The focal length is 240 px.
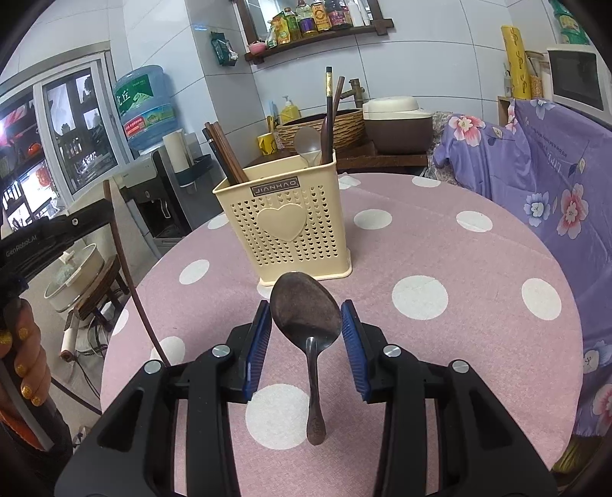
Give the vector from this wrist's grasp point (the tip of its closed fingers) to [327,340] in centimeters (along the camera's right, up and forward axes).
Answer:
(1.0, -1.0, -1.8)

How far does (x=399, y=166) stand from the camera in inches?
28.24

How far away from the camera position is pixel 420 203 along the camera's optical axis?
1.363ft

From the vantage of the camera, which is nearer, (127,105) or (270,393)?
(270,393)

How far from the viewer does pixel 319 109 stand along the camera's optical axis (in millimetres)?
1077

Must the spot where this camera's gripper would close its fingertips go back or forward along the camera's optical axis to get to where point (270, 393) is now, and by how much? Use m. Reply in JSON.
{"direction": "forward", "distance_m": 0.070}

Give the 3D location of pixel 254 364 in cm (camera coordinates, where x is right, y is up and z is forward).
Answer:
(-1.9, -4.3, 7.6)

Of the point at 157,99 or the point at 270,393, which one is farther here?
the point at 157,99

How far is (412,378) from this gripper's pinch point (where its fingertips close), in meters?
0.076

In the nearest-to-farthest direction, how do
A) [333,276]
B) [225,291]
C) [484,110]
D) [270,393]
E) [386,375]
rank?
1. [386,375]
2. [270,393]
3. [333,276]
4. [225,291]
5. [484,110]

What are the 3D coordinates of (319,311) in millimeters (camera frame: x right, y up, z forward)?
(6, -32, 115)

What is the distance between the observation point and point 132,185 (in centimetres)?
85.2

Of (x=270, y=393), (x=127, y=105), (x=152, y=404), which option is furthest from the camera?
(x=127, y=105)

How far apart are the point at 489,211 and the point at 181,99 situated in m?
1.219

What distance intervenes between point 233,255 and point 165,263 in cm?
19.7

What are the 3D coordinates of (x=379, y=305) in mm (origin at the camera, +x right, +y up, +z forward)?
(85, -68, 259)

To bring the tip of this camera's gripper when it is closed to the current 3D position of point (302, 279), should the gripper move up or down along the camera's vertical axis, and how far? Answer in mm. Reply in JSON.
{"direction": "up", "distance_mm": 20}

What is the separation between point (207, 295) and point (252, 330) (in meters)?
0.293

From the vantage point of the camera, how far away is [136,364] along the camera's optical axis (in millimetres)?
249

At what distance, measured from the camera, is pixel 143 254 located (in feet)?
3.348

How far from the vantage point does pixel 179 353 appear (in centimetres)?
26.0

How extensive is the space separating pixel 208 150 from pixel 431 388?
1.148m

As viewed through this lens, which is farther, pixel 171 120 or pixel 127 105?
pixel 171 120

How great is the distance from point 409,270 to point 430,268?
1.18 inches

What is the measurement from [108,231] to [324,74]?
1297 mm

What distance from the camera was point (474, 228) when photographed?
316 mm

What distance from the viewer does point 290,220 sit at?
0.264m
